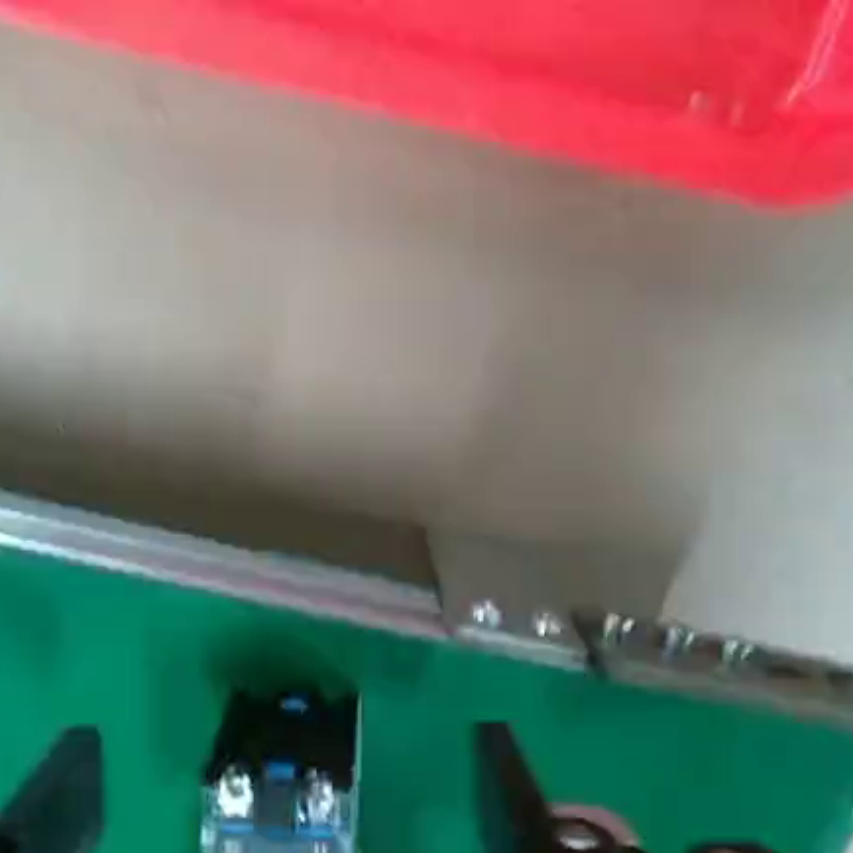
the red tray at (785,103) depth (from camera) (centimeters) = 19.9
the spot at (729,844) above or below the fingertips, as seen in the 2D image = below
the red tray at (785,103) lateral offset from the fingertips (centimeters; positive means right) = 12.7
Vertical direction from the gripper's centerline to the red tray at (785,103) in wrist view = up
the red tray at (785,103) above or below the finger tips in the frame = above
